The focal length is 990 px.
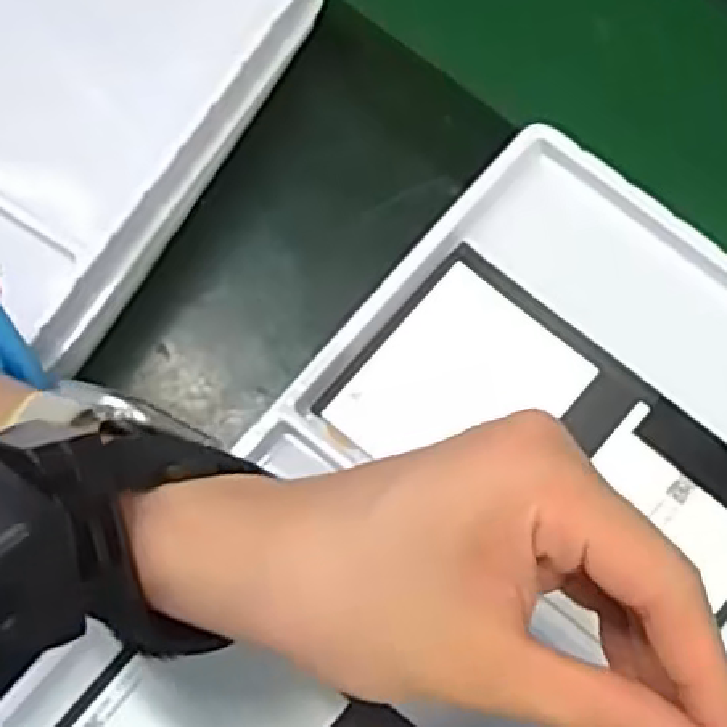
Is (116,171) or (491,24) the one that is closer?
(116,171)

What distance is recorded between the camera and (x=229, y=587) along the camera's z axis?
0.239 m

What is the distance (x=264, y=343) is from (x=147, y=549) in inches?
8.62

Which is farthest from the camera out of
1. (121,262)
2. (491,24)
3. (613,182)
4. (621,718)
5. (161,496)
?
(491,24)

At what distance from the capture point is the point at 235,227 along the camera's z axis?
49.3cm

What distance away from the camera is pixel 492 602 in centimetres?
22.3

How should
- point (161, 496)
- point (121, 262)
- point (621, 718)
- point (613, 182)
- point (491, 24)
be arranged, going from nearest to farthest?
1. point (621, 718)
2. point (161, 496)
3. point (613, 182)
4. point (121, 262)
5. point (491, 24)

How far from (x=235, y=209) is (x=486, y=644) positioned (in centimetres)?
31.7

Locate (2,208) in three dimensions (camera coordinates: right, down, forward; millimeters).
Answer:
(-150, -62, 469)

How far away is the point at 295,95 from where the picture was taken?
0.515m

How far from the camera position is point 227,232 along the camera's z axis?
49.2cm

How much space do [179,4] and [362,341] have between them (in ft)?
0.621

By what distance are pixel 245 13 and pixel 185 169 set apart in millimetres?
75

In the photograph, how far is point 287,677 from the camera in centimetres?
36.1

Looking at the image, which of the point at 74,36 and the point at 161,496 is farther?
the point at 74,36

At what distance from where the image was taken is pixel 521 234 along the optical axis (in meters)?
0.409

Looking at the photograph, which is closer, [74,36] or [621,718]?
[621,718]

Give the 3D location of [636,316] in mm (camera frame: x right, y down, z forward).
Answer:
(108, -19, 388)

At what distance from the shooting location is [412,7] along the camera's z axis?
52.8 cm

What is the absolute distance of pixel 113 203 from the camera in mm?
453

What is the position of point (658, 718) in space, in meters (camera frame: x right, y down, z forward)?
(0.068, 0.082, 0.214)

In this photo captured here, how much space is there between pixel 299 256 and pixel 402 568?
275 mm
